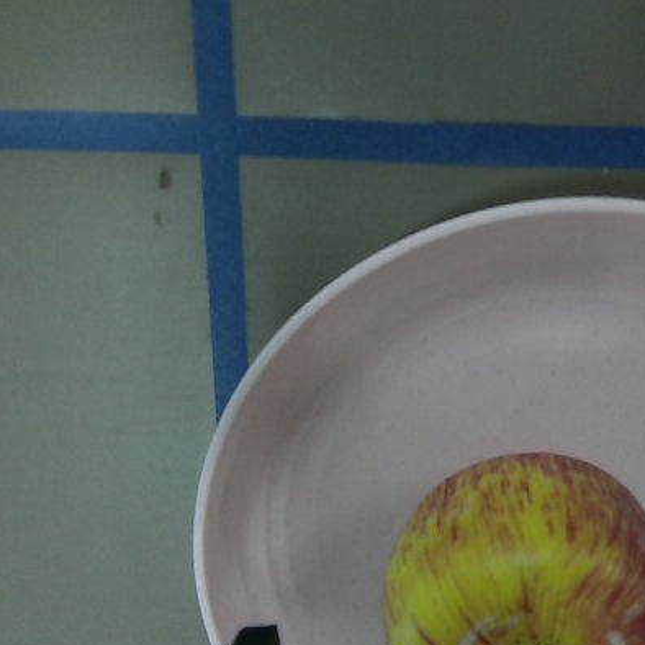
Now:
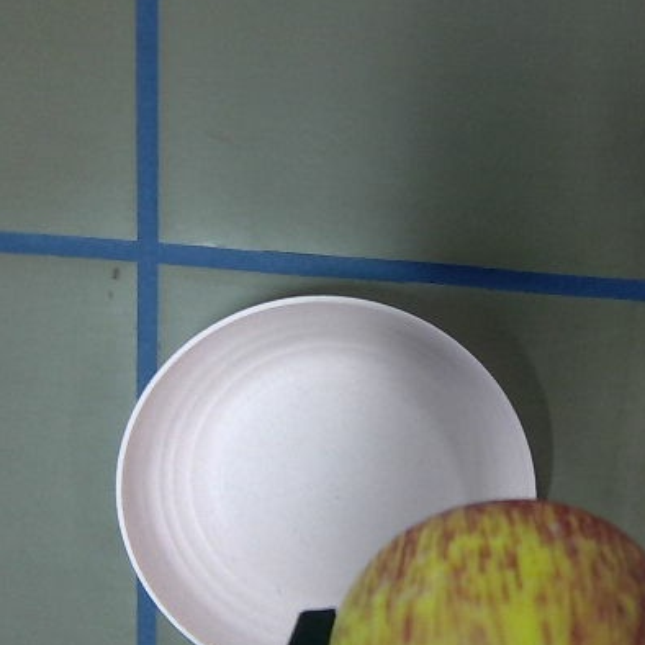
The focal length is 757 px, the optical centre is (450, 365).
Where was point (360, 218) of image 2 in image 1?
[618, 46]
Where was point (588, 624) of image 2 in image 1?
moved
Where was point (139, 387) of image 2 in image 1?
[222, 380]
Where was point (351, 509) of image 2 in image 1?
hidden
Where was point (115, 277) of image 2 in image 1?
[164, 185]
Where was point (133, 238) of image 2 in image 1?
[191, 110]
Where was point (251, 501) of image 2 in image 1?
hidden
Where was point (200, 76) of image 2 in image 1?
out of view
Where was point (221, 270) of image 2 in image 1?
[355, 164]
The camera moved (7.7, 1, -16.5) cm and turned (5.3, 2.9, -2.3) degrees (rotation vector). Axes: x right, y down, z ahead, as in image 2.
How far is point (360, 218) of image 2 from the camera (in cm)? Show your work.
Same point in image 1: (618, 46)
Lens distortion: small
Without the rotation = (618, 46) rotated by (-5.3, -2.9, 2.3) degrees = (584, 134)
Disparity in x = 584 − 360 = 224 px
Pixels from centre = 584 − 450 = 134 px
Depth = (focal length × move right − pixels from centre × move ahead) / disparity = (757 × 7.7 − 134 × (-16.5)) / 224 = (5828.9 − (-2211)) / 224 = 8039.9 / 224 = 35.9 cm
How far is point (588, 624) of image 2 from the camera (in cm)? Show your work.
Same point in image 1: it moved, so can't triangulate
Depth by eye ≈ 11.8 cm
